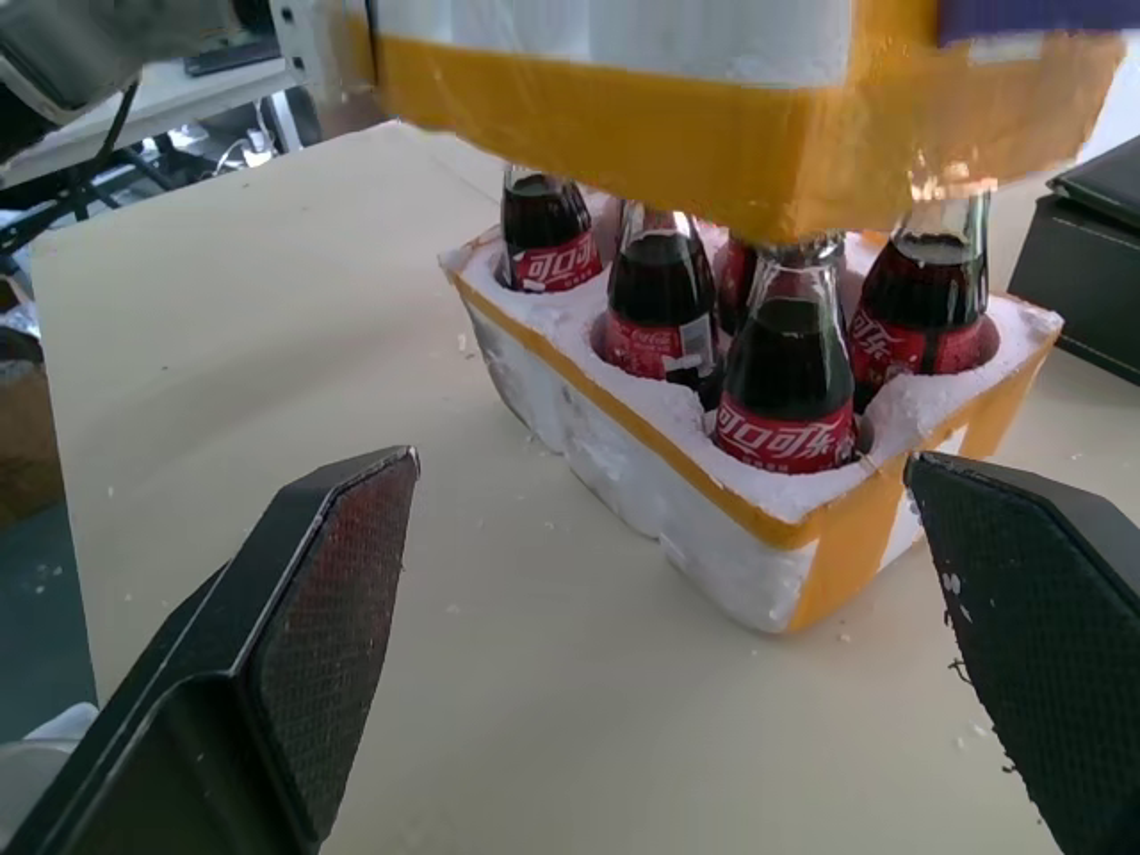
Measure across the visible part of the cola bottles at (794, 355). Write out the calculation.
Real size ≈ 4.0 cm
Endpoints: (726, 361), (847, 351)
Size in pixels = √((847 - 726)² + (361 - 351)²) = 121 px
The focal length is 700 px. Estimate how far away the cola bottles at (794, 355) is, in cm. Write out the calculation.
Depth = focal length · real size / size in pixels = 700 · 4.0 / 121 = 23.1 cm
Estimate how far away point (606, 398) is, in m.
0.291
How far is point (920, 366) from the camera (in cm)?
27.2
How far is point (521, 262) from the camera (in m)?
0.347
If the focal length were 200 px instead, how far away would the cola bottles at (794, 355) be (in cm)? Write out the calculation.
Depth = focal length · real size / size in pixels = 200 · 4.0 / 121 = 6.6 cm
